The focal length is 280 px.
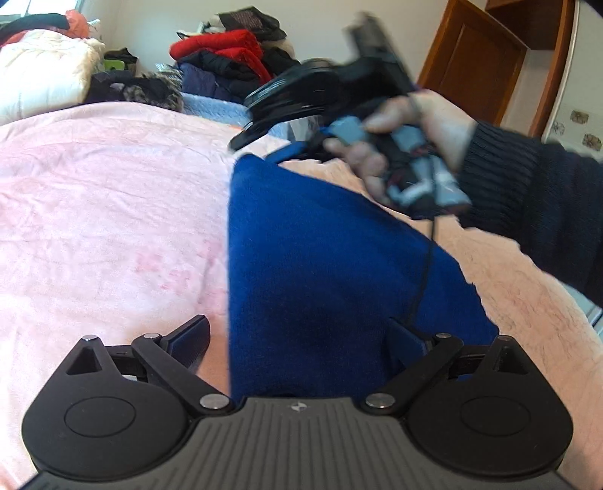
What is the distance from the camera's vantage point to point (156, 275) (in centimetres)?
16.6

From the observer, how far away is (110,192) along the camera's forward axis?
20.9 cm

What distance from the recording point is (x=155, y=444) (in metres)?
0.04

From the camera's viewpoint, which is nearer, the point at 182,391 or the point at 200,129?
the point at 182,391

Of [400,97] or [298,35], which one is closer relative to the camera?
[400,97]

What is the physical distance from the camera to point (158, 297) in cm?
15.5

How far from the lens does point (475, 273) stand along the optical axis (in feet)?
1.17

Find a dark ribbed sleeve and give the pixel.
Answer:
(527,196)

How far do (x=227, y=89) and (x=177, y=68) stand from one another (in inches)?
15.17

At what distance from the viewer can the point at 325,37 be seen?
5.201 ft

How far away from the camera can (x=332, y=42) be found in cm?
160.3

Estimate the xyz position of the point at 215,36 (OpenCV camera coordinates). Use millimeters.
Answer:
(-468, -1259, 1226)

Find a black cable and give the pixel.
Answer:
[427, 265]

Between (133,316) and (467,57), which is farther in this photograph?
(467,57)

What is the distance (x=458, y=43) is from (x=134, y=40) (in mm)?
2615

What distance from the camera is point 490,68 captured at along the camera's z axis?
5.133 feet

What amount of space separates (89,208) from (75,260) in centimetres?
6.3

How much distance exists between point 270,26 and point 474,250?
1.68 m

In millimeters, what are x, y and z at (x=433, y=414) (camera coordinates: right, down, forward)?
(31, 36, 54)
